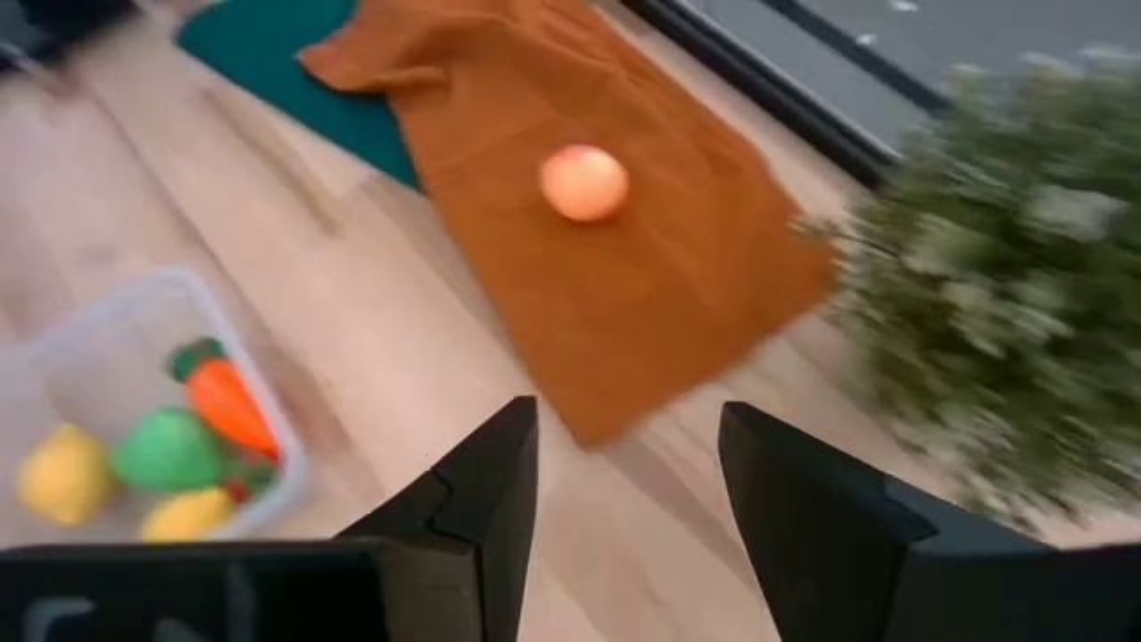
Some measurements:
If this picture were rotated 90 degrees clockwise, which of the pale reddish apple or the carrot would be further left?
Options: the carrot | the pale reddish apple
the carrot
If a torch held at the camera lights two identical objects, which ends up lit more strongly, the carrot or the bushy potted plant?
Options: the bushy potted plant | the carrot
the bushy potted plant
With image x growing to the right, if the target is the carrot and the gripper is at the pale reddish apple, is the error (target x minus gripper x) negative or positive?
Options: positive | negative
negative
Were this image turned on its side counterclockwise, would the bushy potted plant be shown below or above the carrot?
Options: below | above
above
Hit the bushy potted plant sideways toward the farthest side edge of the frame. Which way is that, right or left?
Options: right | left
left
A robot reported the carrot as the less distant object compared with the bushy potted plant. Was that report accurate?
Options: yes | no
no
